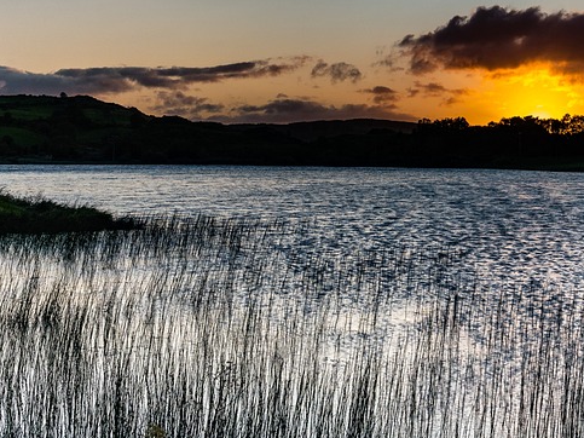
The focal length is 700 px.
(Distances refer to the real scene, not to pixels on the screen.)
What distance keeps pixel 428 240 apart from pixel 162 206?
26.1m

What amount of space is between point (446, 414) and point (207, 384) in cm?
374

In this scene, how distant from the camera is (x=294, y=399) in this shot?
10.9 metres

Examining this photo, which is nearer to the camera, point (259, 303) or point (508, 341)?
point (508, 341)

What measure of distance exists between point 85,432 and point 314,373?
132 inches

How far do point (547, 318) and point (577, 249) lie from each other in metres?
14.8

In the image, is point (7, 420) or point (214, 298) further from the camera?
point (214, 298)

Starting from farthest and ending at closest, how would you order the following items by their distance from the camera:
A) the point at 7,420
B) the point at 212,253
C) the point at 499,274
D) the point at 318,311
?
the point at 212,253 → the point at 499,274 → the point at 318,311 → the point at 7,420

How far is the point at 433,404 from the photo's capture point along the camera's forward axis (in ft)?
35.2

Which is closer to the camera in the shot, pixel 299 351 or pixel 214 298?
pixel 299 351

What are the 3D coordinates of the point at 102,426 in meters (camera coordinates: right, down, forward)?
(-2.33, 2.59, 9.71)

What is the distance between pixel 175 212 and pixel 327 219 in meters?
9.51

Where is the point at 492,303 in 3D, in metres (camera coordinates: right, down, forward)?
(5.35, 2.16, 18.11)

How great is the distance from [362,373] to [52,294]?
8.84 m

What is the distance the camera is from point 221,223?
39380 mm

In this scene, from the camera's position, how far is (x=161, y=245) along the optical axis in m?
30.1

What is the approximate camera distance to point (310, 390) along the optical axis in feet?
35.9

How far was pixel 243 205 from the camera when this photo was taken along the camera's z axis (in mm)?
56574

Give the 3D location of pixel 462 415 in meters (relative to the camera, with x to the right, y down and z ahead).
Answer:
(2.57, 2.85, 10.39)

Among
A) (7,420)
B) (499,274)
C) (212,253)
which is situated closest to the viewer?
(7,420)

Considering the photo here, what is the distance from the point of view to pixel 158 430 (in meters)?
9.72

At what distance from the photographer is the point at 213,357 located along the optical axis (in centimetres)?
1310

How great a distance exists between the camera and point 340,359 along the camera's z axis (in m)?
13.0
